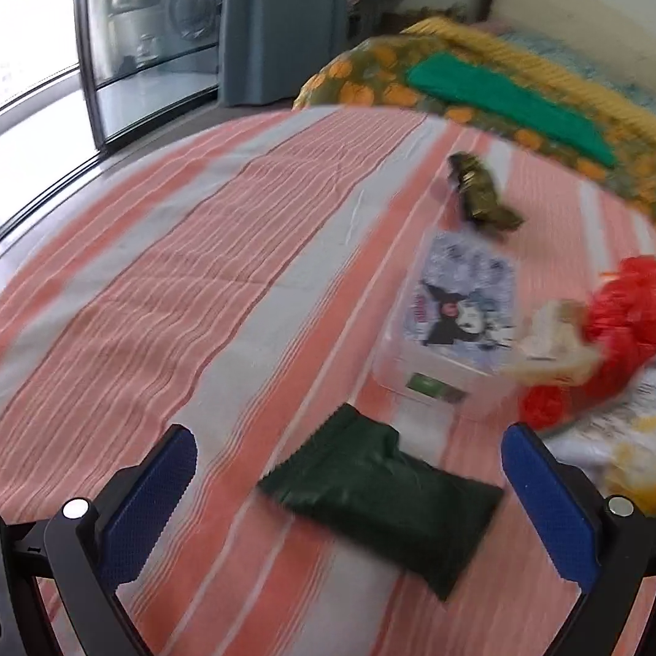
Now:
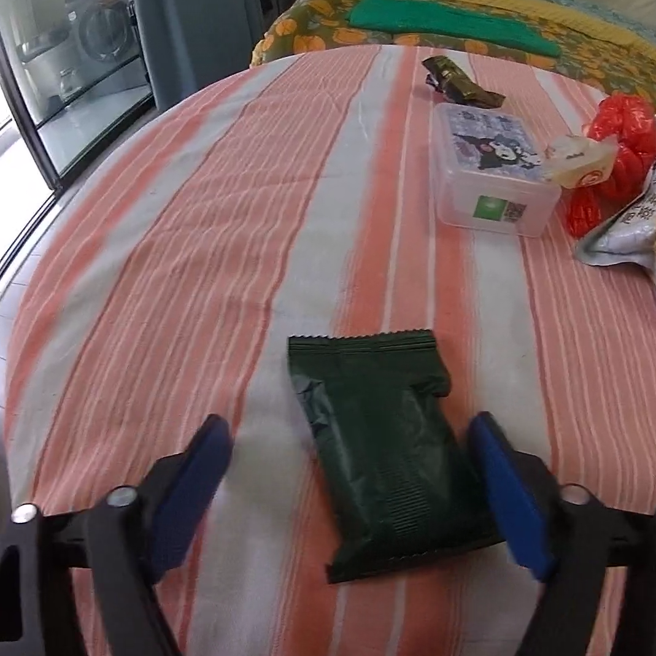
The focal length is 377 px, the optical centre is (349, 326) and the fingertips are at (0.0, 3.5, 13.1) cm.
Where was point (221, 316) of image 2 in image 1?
[126, 417]
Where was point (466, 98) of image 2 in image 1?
[474, 217]
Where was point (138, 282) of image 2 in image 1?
[73, 348]
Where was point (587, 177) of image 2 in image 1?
[550, 380]
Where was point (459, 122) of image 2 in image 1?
[439, 262]
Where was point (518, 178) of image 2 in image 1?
[466, 364]
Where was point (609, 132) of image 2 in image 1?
[613, 312]
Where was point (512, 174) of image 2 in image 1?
[460, 357]
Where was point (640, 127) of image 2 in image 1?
[654, 311]
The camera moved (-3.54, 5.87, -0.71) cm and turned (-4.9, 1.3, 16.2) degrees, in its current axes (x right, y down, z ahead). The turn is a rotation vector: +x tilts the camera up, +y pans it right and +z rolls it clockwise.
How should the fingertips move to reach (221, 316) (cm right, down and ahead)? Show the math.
Match in image 1: (126, 417)
Lens distortion: too large to triangulate
Depth ~ 14.8 cm
Right of the camera ~ -5.2 cm
Down from the camera ~ -0.4 cm
From the fingertips = (right, down, depth) - fingertips = (-5.2, -0.4, 14.8) - (0.0, 3.5, 13.1) = (-5.2, -3.9, 1.7) cm
Between the fingers? no
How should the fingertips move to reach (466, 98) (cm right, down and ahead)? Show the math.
Match in image 1: (474, 217)
Lens distortion: too large to triangulate
Depth ~ 23.9 cm
Right of the camera ~ 9.0 cm
Down from the camera ~ -17.4 cm
From the fingertips = (right, down, depth) - fingertips = (9.0, -17.4, 23.9) - (0.0, 3.5, 13.1) = (9.0, -20.9, 10.8) cm
Between the fingers? no
